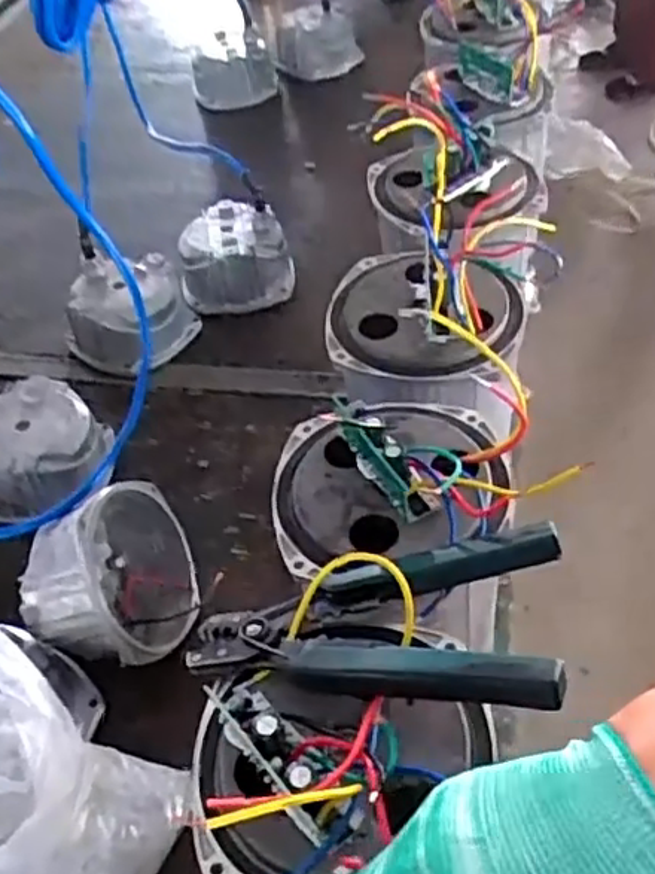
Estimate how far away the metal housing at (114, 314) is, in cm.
90.9
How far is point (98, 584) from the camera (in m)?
0.609
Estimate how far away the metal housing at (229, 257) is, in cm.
96.7
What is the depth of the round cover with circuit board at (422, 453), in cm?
46.6
